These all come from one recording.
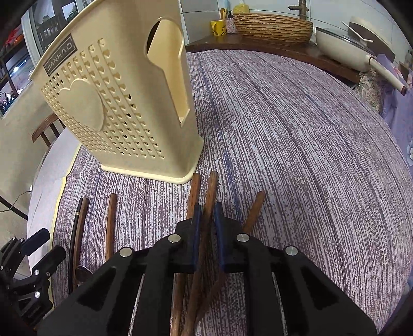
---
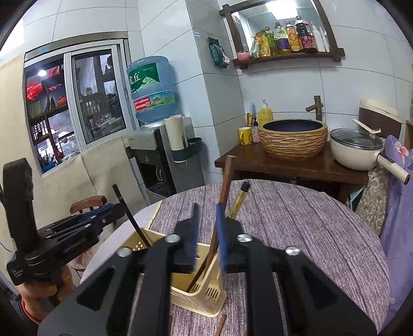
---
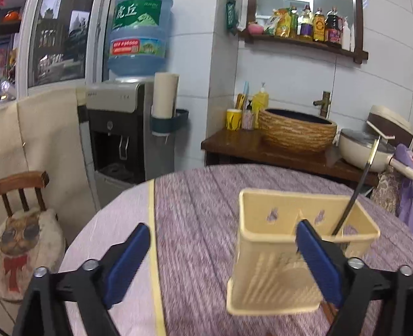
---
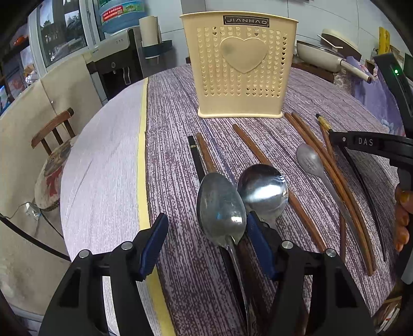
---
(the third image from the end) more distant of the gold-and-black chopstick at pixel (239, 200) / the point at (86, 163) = point at (86, 163)
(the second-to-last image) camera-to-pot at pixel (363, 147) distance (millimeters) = 595
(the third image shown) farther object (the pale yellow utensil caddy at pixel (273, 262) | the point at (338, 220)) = point at (338, 220)
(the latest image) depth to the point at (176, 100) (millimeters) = 277
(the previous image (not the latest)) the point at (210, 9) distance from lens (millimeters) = 663
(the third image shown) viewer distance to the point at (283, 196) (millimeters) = 197
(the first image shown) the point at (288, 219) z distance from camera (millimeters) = 113
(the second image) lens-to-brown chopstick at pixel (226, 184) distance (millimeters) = 147
